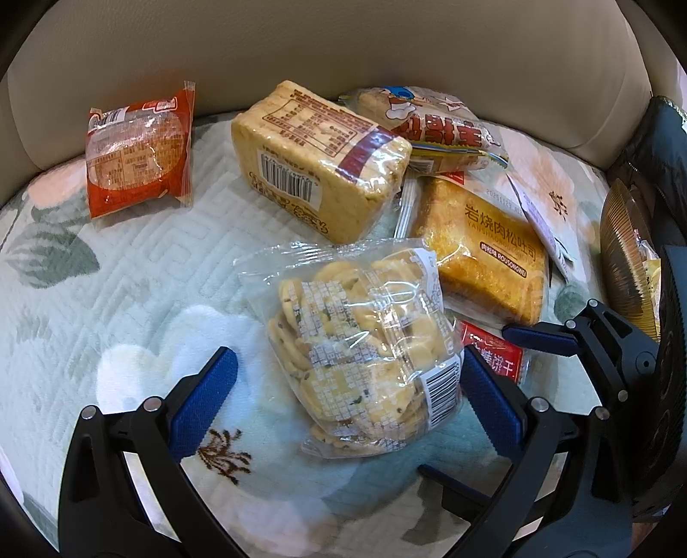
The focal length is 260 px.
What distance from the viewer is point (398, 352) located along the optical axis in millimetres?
85

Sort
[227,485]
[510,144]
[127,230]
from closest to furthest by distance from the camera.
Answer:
[227,485] < [127,230] < [510,144]

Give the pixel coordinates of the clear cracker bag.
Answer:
(361, 344)

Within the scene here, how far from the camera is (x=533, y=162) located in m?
0.210

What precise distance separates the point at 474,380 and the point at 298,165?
0.103 m

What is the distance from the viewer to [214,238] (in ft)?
0.390

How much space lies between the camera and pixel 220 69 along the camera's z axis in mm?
102

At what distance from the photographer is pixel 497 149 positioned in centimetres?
12.2

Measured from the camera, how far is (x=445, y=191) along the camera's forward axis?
0.134 metres

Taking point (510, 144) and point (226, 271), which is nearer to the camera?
point (226, 271)

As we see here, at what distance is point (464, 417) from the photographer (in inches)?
4.70

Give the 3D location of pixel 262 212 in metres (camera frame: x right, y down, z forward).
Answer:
(-0.040, -0.034, 0.128)

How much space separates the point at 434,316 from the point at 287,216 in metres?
0.086

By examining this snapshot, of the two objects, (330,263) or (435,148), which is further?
(435,148)

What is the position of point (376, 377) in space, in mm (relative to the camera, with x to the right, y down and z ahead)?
(11, 33, 82)

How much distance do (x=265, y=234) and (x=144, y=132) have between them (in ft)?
0.277

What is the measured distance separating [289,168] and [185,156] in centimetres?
6.3

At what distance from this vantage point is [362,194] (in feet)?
0.288
